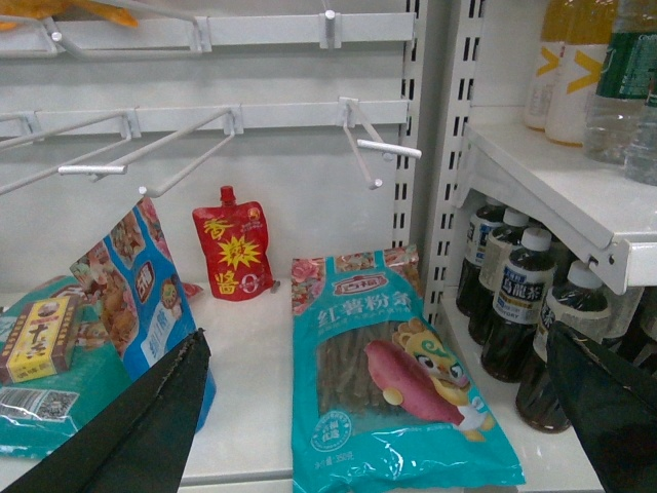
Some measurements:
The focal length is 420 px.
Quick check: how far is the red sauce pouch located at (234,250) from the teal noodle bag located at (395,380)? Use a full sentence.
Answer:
The distance separating the red sauce pouch located at (234,250) and the teal noodle bag located at (395,380) is roughly 307 mm.
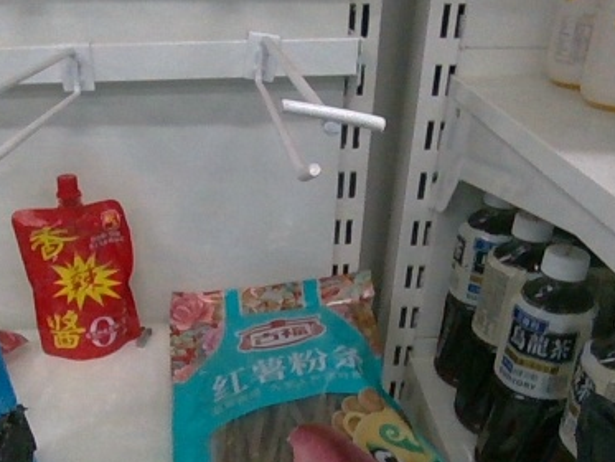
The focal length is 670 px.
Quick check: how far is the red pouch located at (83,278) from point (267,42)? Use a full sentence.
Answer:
The distance separating the red pouch located at (83,278) and point (267,42) is roughly 260 mm.
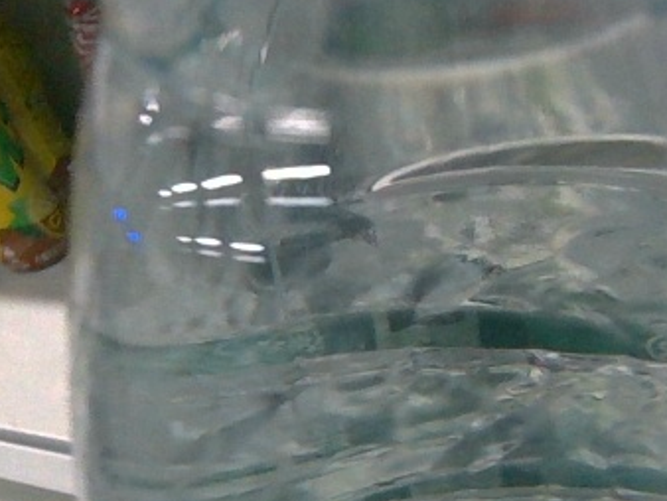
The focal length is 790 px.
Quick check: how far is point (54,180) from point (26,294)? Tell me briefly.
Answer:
The distance separating point (54,180) and point (26,294) is roughly 93 mm.
